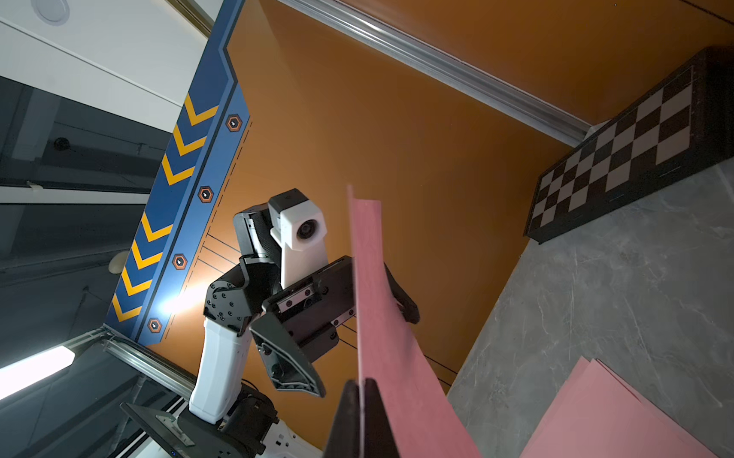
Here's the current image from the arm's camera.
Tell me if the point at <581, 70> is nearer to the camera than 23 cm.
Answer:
No.
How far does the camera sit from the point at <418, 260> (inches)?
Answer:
29.5
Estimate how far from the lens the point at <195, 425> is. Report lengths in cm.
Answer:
42.7
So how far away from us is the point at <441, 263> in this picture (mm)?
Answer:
745
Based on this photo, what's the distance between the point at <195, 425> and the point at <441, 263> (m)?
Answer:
0.582
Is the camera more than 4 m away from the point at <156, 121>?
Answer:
No.
